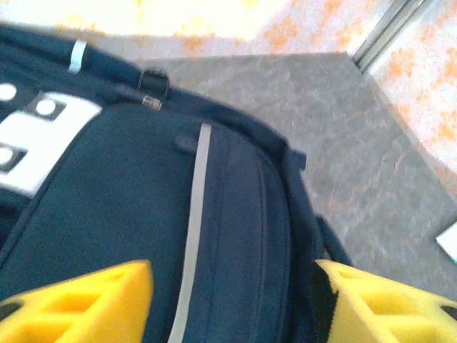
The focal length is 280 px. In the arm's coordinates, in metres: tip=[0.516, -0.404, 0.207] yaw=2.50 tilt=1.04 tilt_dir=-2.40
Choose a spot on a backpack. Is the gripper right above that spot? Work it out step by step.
Backpack: at (126, 167)
Going straight down, the gripper lands at: (179, 310)
Error right in the image ≈ -0.052 m
Error up in the image ≈ 0.103 m
Image right, in the arm's axes = (cos(yaw), sin(yaw)) = (cos(2.50), sin(2.50)) = (-0.801, 0.598)
Image up, in the arm's axes = (-sin(yaw), cos(yaw)) = (-0.598, -0.801)
Move = error right · image right + error up · image up = -0.052 · (-0.801, 0.598) + 0.103 · (-0.598, -0.801) = (-0.020, -0.114) m
Target = tip + move = (0.516, -0.404) + (-0.020, -0.114) = (0.496, -0.518) m
Length of the move = √((-0.020)² + (-0.114)²) = 0.116 m
Lined up (within 0.02 m)? 0.116 ≥ 0.02, so no
